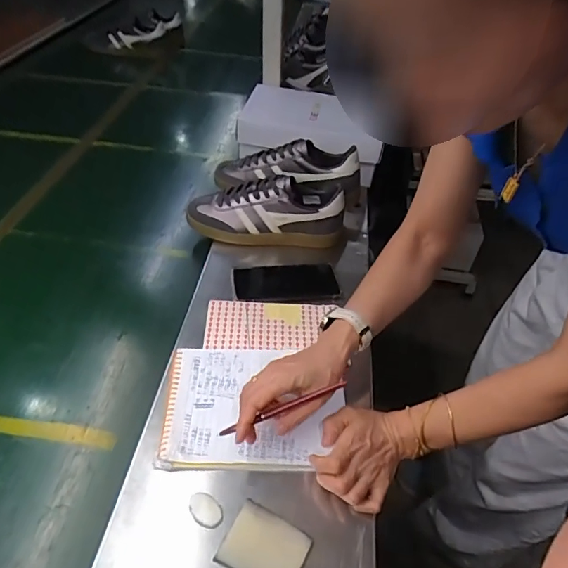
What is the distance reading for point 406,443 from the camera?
517 millimetres

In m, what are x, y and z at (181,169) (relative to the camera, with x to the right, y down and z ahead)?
(-0.214, -0.239, 0.974)

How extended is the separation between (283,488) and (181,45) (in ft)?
4.80

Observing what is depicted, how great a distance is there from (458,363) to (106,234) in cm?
133.7

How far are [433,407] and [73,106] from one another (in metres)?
1.27

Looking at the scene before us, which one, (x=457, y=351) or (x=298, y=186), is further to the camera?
(x=457, y=351)

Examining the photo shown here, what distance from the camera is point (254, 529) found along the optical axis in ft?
1.50

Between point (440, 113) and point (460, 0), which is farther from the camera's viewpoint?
point (440, 113)

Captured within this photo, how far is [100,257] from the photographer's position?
0.81 metres

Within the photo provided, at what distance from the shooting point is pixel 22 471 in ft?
1.71

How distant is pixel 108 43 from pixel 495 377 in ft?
4.84

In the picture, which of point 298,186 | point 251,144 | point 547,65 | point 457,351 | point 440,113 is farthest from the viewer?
point 457,351

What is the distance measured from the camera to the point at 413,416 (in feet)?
1.70

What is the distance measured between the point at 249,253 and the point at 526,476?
0.59 metres

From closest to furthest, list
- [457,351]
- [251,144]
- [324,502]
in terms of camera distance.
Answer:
1. [324,502]
2. [251,144]
3. [457,351]

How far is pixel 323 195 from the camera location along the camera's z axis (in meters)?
0.79

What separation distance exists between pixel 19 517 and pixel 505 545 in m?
0.86

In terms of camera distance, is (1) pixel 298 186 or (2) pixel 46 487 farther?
(1) pixel 298 186

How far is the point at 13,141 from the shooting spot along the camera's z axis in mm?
1037

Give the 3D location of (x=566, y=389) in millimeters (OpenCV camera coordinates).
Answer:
(241, 90, 396)

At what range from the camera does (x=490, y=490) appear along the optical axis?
2.709 feet

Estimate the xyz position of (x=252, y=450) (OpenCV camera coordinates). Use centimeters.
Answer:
(-3.5, 18.5, 51.5)

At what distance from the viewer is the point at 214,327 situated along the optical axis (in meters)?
0.64
